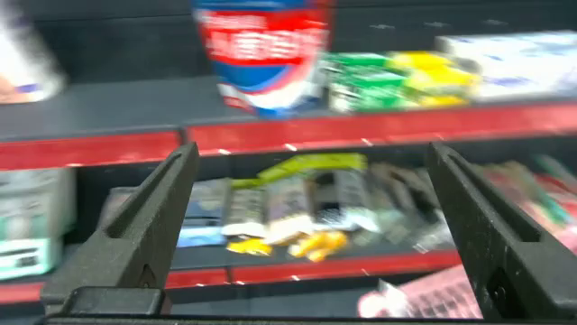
Could you estimate how far the pouch located at (x=261, y=50) is from the camera? Reply in plain English.
Answer:
The scene depth at the pouch located at (x=261, y=50) is 335 mm.
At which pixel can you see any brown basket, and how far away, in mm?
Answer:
This photo doesn't show any brown basket.
How far is the point at (x=343, y=79) to the point at (x=232, y=260)? Reply in plain English.
Answer:
A straight line from the point at (x=343, y=79) to the point at (x=232, y=260) would be 492 mm long.
Say the depth of the point at (x=76, y=79). Reply in plain English.
Answer:
In camera coordinates, the point at (x=76, y=79) has a depth of 511 mm.
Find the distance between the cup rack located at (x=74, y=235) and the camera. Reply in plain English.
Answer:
I can't see the cup rack here.
